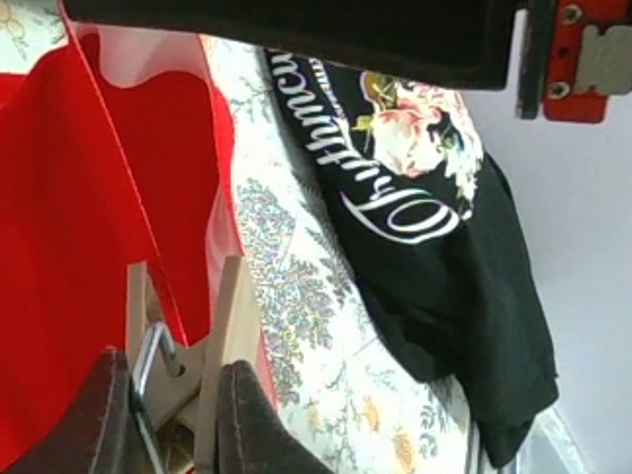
(1) For the spot at (347, 132) and the spot at (546, 136), whose distance to the camera is larger? Return JSON.
Solution: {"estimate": "spot at (546, 136)"}
(2) Find the distance between the spot at (8, 363) and the camera. I need it in cm. Return JSON.
Solution: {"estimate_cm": 21.2}
(3) How far from the camera would you say the spot at (288, 87) is? I need it in cm. Return JSON.
Solution: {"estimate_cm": 53.9}
(4) If I'm looking through this camera, how far away is the spot at (591, 261)? I need it in cm. Return JSON.
Solution: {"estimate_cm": 73.9}
(5) Report the depth value at the spot at (169, 179). I need it in cm. Return JSON.
Solution: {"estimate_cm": 20.2}
(6) Does the spot at (370, 443) lie beyond 82 cm of the camera? Return JSON.
Solution: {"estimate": false}
